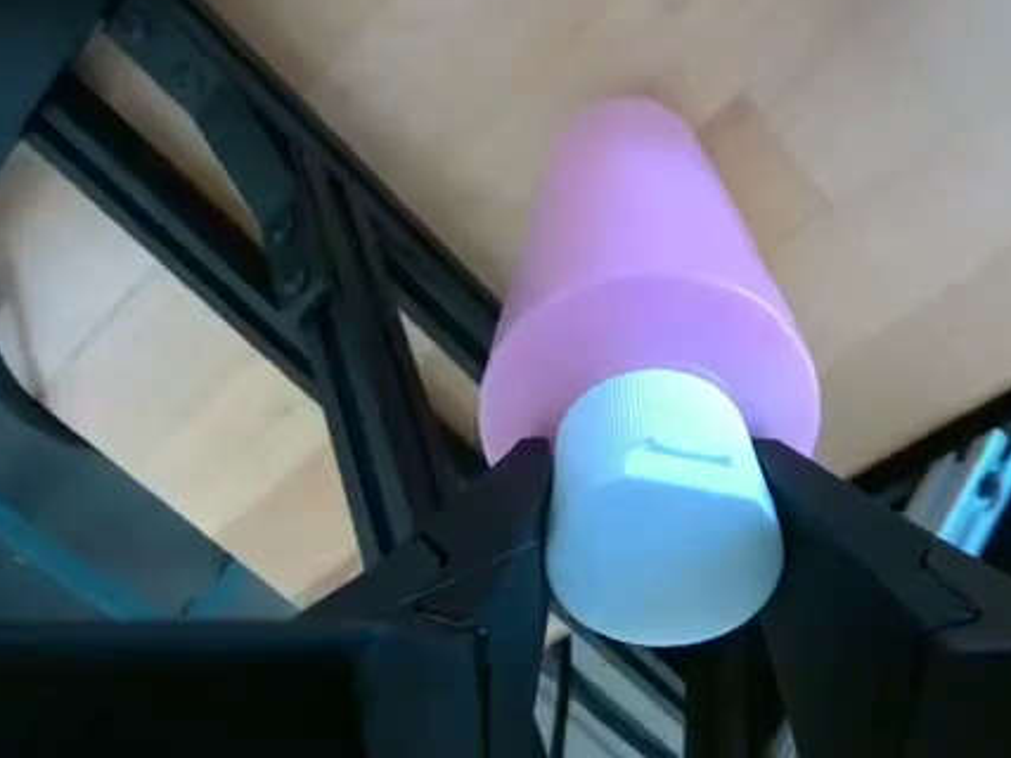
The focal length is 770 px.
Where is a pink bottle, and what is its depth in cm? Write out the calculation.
Position in the image: (649, 335)
Edges: (487, 455), (784, 307)
Size in the image = √((784 − 487)² + (455 − 307)²) = 332 px
True size ≈ 4.7 cm
Distance from the camera = focal length × true size / size in the image = 770 × 4.7 / 332 = 10.9 cm
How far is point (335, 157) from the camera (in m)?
0.25
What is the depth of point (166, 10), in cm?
22.7
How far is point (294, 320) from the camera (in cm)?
21.5
